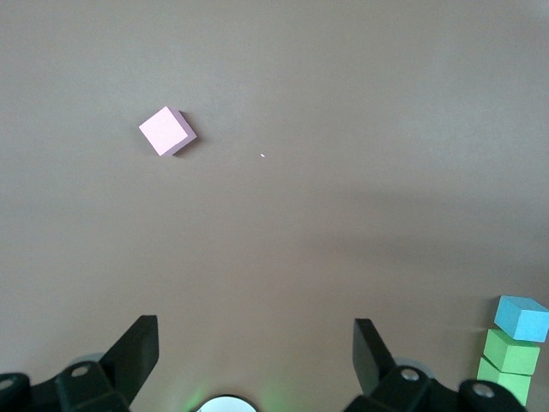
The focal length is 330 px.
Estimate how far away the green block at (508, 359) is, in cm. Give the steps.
Real size ≈ 6.5 cm
Endpoints: (505, 371), (514, 339)
Apparent size = √((514 - 505)² + (371 - 339)²) = 33 px
Distance = focal length · real size / apparent size = 330 · 6.5 / 33 = 65.0 cm
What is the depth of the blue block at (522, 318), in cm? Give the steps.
Real size ≈ 8.0 cm
Endpoints: (520, 339), (525, 298)
Apparent size = √((525 - 520)² + (339 - 298)²) = 41 px
Distance = focal length · real size / apparent size = 330 · 8.0 / 41 = 64.4 cm
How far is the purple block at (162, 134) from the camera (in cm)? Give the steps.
Real size ≈ 6.9 cm
Endpoints: (151, 143), (183, 119)
Apparent size = √((183 - 151)² + (143 - 119)²) = 40 px
Distance = focal length · real size / apparent size = 330 · 6.9 / 40 = 56.9 cm
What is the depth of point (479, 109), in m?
0.595
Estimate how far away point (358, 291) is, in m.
0.672
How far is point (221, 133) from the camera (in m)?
0.616
